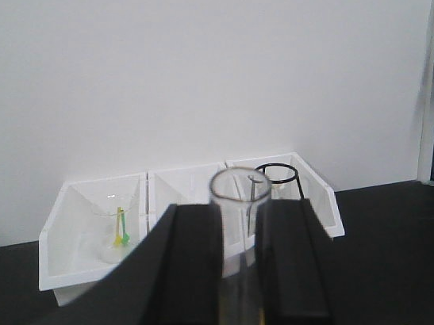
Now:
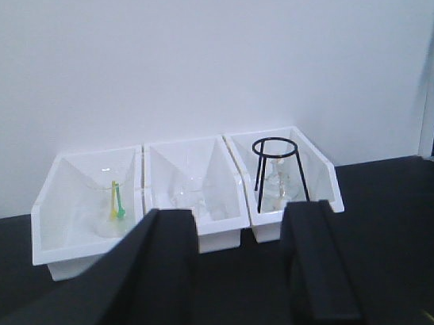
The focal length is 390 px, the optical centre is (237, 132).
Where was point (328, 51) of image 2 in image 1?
[325, 81]
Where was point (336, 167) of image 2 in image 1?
[336, 192]
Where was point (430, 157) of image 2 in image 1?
[429, 181]
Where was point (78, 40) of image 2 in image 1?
[88, 72]
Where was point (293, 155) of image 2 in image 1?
[294, 181]
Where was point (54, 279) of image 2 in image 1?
[59, 304]
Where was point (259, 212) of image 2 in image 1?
hidden
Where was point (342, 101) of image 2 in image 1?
[340, 127]
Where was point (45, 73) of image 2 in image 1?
[55, 103]
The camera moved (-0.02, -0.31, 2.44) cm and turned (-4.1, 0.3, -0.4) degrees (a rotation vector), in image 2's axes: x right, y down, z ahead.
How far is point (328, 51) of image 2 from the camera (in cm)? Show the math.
Same point in image 1: (325, 81)
Lens distortion: small
With the camera's turn undone = (325, 81) rotated by (4.1, -0.3, 0.4) degrees = (324, 53)
Shift in x = 324 − 328 = -4 px, too small to triangulate
Estimated depth ≈ 77.8 cm
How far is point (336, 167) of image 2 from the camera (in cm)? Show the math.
Same point in image 1: (336, 192)
Lens distortion: small
With the camera's turn undone = (336, 192) rotated by (4.1, -0.3, 0.4) degrees = (333, 164)
Shift in x = 333 − 336 = -3 px, too small to triangulate
Estimated depth ≈ 88.4 cm
